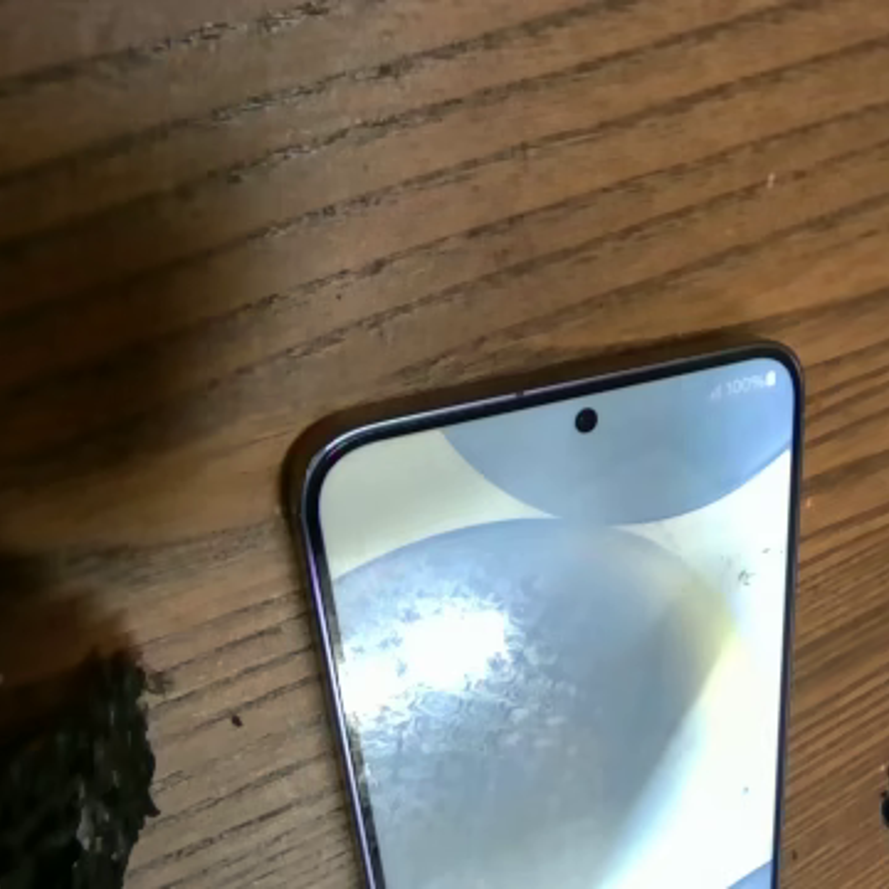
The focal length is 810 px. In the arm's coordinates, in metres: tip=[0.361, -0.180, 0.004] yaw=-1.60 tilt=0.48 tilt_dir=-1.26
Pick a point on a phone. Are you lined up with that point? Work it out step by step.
Phone: pixel (549, 527)
Spot straight below the gripper: (466, 661)
Offset right in the image: about 0.011 m
Offset up in the image: about 0.017 m
Image right, in the arm's axes = (cos(yaw), sin(yaw)) = (cos(-1.60), sin(-1.60)) = (-0.029, -1.000)
Image up, in the arm's axes = (-sin(yaw), cos(yaw)) = (1.000, -0.029)
Move = offset right * image right + offset up * image up = 0.011 * (-0.029, -1.000) + 0.017 * (1.000, -0.029) = (0.017, -0.011) m
Target = tip + move = (0.361, -0.180) + (0.017, -0.011) = (0.378, -0.191) m
Distance to move = sqrt(0.017^2 + (-0.011)^2) = 0.02025 m
Lined up (within 0.02 m)? 0.02025 >= 0.02, so no
